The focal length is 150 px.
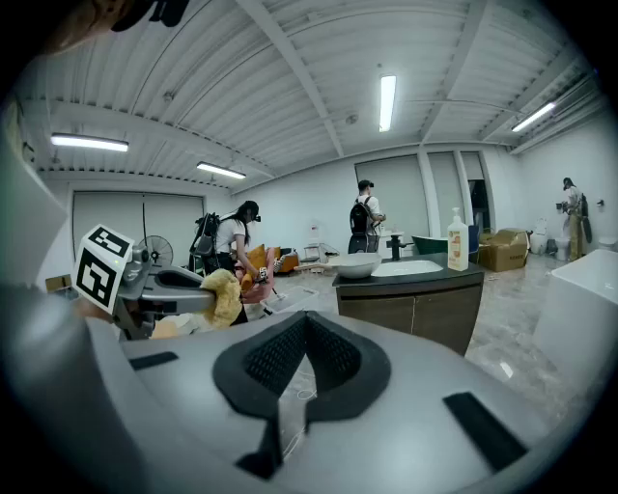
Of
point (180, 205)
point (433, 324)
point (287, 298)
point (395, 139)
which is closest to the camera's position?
point (433, 324)

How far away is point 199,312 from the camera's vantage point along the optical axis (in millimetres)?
171

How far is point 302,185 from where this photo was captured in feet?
12.643

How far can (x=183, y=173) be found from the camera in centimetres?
284.6

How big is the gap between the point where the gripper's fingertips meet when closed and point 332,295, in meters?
2.319

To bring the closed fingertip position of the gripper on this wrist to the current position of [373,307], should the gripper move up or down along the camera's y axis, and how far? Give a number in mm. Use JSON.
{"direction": "down", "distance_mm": 281}

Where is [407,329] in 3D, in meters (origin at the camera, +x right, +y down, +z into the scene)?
(0.530, 0.467, 0.623)

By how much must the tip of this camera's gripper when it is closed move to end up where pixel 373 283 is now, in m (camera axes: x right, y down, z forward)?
(0.325, 0.146, 0.555)

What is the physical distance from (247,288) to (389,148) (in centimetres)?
425.2

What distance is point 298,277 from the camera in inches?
133.02

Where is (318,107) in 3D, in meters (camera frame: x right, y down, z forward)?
(0.141, -1.866, 1.581)

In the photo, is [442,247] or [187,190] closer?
[442,247]

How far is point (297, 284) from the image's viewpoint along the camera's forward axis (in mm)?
2895

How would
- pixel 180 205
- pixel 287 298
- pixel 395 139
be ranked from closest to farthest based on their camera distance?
pixel 287 298 < pixel 395 139 < pixel 180 205

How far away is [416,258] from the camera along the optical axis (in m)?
0.919

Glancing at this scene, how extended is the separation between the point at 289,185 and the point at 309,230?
4.665 feet

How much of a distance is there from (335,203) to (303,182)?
1068 mm

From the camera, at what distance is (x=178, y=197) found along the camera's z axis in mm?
3219

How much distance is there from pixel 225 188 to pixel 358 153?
4.359 metres

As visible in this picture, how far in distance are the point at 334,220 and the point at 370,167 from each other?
5.406 ft

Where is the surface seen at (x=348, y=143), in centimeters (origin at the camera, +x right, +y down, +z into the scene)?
(92.3, -228.6, 291.0)

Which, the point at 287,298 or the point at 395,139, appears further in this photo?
the point at 395,139

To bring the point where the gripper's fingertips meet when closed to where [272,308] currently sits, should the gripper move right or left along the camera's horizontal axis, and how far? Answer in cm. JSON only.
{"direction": "left", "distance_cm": 44.6}

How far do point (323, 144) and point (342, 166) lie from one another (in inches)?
31.23

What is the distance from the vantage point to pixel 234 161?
2660 mm

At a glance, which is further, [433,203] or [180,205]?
[180,205]

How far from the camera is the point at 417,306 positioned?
59.5cm
